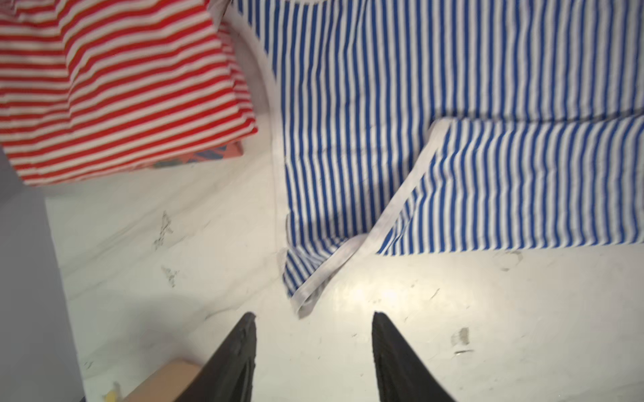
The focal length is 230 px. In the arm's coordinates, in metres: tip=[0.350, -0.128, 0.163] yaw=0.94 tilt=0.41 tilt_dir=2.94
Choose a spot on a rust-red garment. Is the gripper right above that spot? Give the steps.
Rust-red garment: pixel (223, 152)
Going straight down, the gripper lands at: (339, 236)
Offset right in the picture ≈ -0.115 m
Offset up in the picture ≈ 0.082 m
Picture right, in the arm's axes = (cos(yaw), sin(yaw)) = (cos(0.94), sin(0.94)) = (0.590, 0.808)
Picture up, in the arm's axes = (-sin(yaw), cos(yaw)) = (-0.808, 0.590)
Move = offset right · picture right + offset up · picture up = -0.115 · (0.590, 0.808) + 0.082 · (-0.808, 0.590) = (-0.134, -0.045) m
Target = tip + move = (0.350, -0.128) + (-0.134, -0.045) = (0.216, -0.173) m
Length of the move = √((-0.134)² + (-0.045)²) = 0.141 m
Lined up (within 0.02 m)? 0.141 ≥ 0.02, so no
